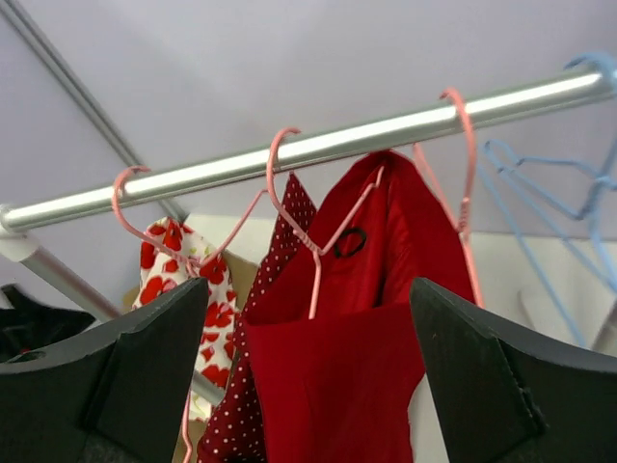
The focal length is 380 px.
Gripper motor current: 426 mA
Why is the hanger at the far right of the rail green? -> It's not green; it's light blue.
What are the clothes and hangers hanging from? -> They are hanging from a silvery metal rail in front of a plain pale wall.
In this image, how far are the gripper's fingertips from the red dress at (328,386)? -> Roughly 22.7 centimetres.
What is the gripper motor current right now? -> The gripper motor current is 426 mA.
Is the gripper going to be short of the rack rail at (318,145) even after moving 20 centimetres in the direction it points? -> No.
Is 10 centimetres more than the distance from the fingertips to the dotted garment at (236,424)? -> No.
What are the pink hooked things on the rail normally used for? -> They are hangers, used for hanging up clothes.
